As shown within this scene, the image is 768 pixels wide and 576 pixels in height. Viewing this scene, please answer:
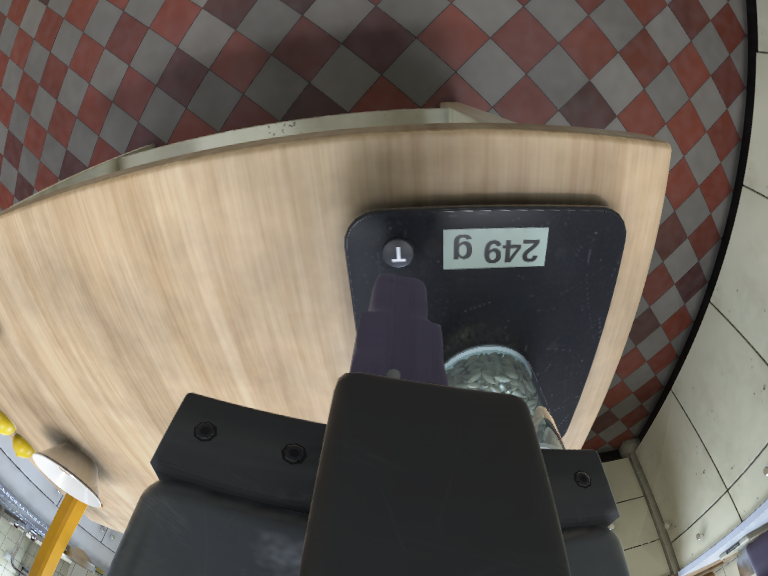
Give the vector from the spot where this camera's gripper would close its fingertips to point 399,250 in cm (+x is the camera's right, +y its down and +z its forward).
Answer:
(0.4, -2.7, 4.5)

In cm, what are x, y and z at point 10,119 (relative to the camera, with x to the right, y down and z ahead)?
(-158.4, -71.5, 90.6)

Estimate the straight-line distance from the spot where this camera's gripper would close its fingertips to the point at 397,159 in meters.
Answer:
0.087

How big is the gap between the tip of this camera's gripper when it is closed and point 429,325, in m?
0.037

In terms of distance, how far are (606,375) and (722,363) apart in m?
1.332

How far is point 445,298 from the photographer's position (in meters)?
0.220

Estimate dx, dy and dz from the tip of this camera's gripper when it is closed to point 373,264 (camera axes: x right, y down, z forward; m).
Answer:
(-0.011, -0.020, 0.053)

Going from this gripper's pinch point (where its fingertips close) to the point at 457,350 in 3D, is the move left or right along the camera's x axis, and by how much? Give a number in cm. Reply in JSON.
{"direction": "right", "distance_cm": 4.3}

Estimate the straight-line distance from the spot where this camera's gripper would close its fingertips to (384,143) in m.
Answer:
0.092

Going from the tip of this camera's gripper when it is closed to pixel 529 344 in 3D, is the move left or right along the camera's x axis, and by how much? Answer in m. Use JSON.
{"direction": "right", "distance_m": 0.092}

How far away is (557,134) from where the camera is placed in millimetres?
184

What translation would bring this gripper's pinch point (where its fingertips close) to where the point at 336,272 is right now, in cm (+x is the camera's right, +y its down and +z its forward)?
(-3.5, -1.6, 7.7)

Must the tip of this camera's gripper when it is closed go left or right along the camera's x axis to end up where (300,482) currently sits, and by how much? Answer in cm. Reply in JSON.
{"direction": "left", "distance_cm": 1.9}

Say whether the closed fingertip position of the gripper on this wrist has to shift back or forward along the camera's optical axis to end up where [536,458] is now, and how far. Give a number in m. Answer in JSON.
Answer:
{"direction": "back", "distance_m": 0.112}

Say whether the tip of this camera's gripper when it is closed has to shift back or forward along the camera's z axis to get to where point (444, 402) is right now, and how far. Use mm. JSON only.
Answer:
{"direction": "back", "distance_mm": 105}

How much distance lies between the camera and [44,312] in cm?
27.4

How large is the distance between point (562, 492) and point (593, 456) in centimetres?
1.5

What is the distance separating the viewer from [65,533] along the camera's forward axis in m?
0.439

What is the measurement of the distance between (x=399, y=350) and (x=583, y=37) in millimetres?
1139

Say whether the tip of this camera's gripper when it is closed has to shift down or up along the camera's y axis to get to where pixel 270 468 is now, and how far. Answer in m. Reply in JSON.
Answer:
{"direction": "down", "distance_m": 0.025}
